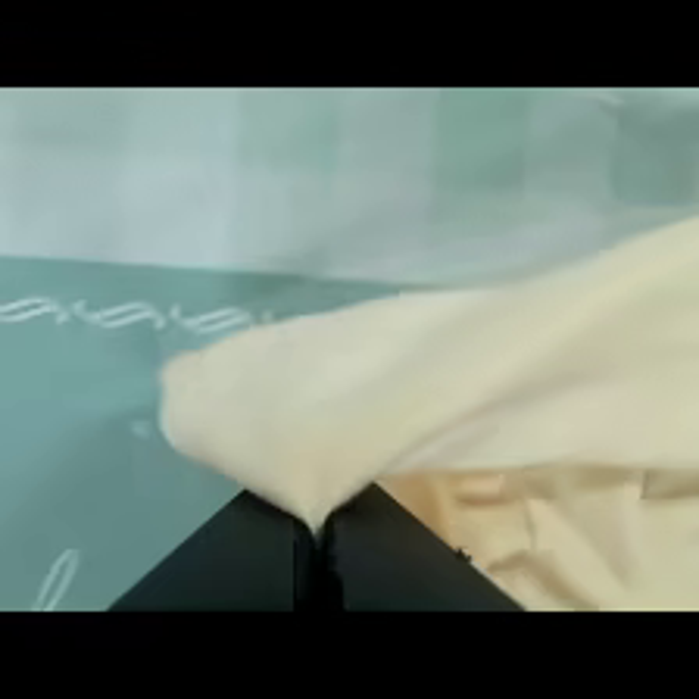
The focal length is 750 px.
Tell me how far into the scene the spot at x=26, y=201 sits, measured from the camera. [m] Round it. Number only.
0.26
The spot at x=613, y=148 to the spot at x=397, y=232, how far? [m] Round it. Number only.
0.10
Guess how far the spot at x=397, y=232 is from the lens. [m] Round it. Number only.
0.30
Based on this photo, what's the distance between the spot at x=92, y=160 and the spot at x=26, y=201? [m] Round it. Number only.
0.03
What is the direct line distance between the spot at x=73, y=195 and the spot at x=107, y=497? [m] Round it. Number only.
0.11
